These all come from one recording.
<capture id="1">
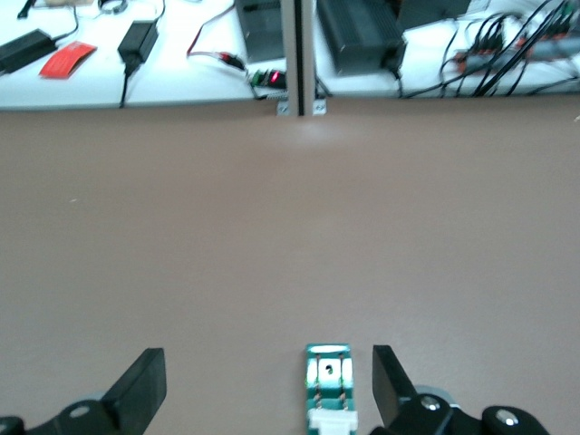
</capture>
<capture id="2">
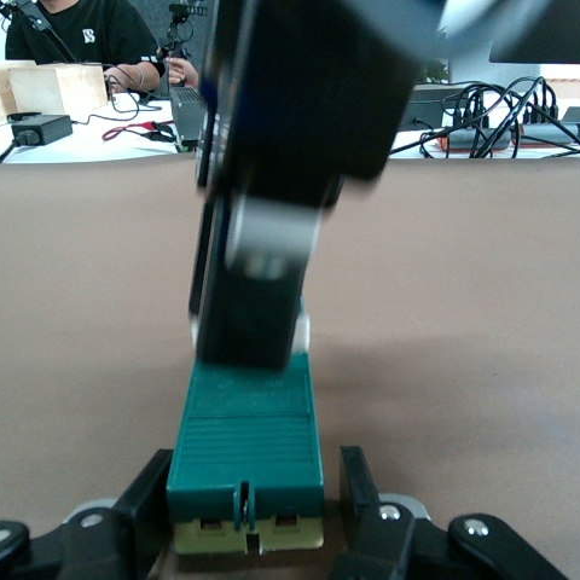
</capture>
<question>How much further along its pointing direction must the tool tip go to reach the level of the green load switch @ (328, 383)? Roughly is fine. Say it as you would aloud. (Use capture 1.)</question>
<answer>Fourteen centimetres</answer>
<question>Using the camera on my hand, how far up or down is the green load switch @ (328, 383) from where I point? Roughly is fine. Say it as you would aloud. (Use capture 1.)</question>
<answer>Down nine centimetres</answer>
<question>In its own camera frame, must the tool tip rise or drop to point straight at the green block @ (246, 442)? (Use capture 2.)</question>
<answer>Up</answer>
